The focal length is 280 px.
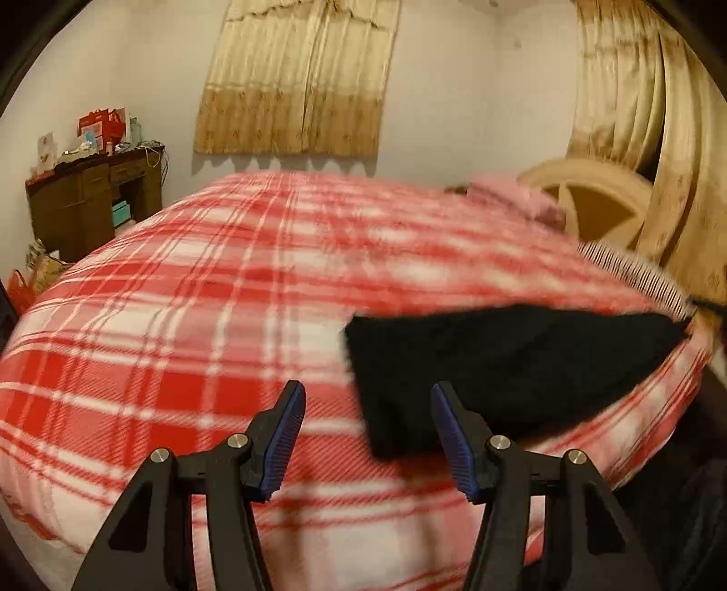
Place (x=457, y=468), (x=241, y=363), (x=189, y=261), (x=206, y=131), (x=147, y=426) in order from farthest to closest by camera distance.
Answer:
(x=206, y=131)
(x=189, y=261)
(x=241, y=363)
(x=147, y=426)
(x=457, y=468)

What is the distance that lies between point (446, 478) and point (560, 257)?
86.2 centimetres

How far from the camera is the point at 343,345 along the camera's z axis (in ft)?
0.723

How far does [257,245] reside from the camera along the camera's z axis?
1.150ft

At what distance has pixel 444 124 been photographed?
2.041 meters

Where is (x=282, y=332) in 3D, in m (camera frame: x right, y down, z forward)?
(-0.066, 0.014, 0.212)

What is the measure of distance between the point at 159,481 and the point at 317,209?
0.622 metres

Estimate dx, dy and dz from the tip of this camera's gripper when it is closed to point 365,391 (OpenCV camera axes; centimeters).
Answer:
(0.0, 1.7, 5.2)

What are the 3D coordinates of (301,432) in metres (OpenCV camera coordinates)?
(-0.037, 0.069, 0.148)

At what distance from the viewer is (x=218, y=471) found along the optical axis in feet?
0.193

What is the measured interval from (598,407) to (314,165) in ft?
7.886

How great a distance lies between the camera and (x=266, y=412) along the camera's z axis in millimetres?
90

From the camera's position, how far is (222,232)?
36.2 cm

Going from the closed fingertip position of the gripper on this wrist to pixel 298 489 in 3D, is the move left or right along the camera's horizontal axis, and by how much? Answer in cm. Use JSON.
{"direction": "left", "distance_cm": 3.5}

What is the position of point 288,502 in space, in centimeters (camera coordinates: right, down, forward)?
(-3.9, 9.4, 11.2)

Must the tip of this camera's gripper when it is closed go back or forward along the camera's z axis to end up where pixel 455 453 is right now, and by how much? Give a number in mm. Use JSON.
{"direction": "back", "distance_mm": 49}

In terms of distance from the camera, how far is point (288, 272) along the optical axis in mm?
303

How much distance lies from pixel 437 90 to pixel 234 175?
1993mm

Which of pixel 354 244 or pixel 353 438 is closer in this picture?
pixel 353 438

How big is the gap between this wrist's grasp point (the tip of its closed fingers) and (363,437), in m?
0.047

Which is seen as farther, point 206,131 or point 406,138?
point 406,138

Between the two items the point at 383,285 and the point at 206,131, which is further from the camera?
the point at 206,131

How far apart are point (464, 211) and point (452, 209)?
60 millimetres

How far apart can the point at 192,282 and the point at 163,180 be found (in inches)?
97.34

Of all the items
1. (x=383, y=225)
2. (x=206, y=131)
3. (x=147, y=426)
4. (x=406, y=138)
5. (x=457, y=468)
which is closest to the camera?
(x=457, y=468)

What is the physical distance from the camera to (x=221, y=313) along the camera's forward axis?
206 millimetres

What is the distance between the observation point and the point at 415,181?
91.28 inches
